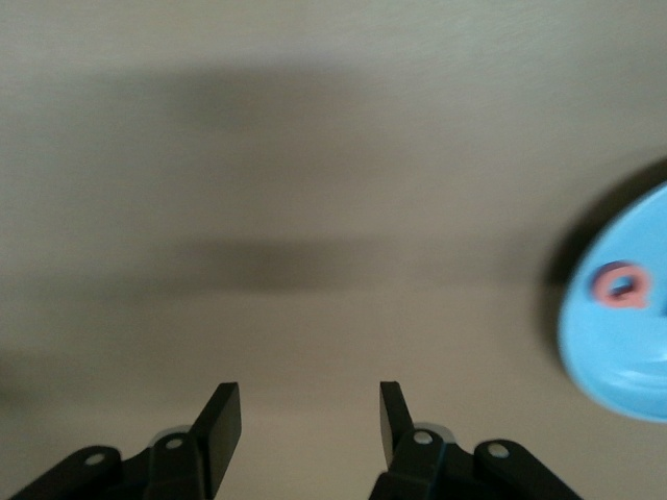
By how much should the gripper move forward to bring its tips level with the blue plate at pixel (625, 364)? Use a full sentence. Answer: Projected onto the approach axis, the distance from the fingertips to the blue plate at pixel (625, 364) comes to 4.7in.
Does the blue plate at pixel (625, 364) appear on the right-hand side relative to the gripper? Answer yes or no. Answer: Yes.
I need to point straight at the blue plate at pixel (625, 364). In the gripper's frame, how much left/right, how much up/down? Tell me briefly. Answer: It's 8.7in to the right and 1.4in down.
